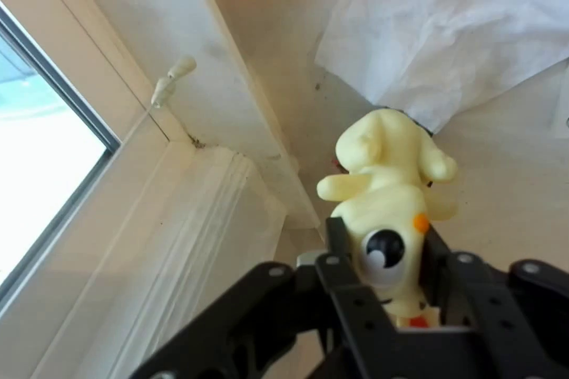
1. Which side edge of the image, left or right, would the black-and-white eye seen at <382, 245> reach if pushed sideways along the longest route out?
left
2. Would taping a card over the right half of the image leave the toy seen at <394, 161> mostly uncovered?
no
3. Mirror this picture across its horizontal midline: is the black-and-white eye seen at <382, 245> now right or left of centre?
right
